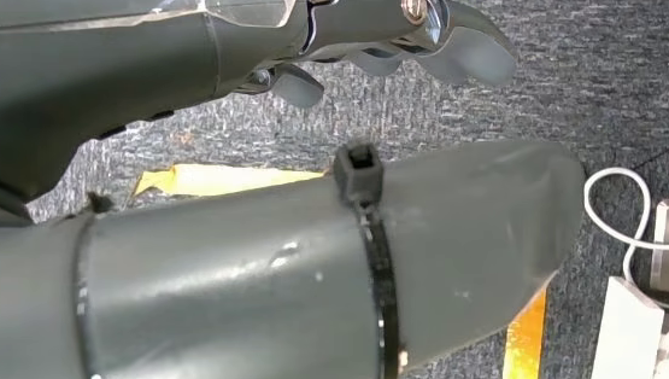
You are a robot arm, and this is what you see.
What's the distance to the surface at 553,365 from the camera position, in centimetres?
Estimated at 56.8 cm.
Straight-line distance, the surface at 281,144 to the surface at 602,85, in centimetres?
That's roughly 37.6 cm.
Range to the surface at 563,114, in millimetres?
The surface at 563,114 sits about 552 mm away.
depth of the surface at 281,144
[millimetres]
It's 654 mm away.
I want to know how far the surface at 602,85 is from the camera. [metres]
Its depth is about 0.539 m.
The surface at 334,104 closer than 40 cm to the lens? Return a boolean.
false
